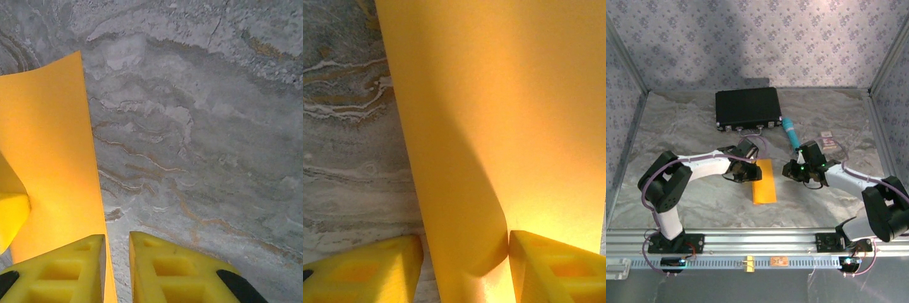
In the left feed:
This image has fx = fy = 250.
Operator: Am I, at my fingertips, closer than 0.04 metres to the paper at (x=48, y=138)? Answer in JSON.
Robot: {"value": false}
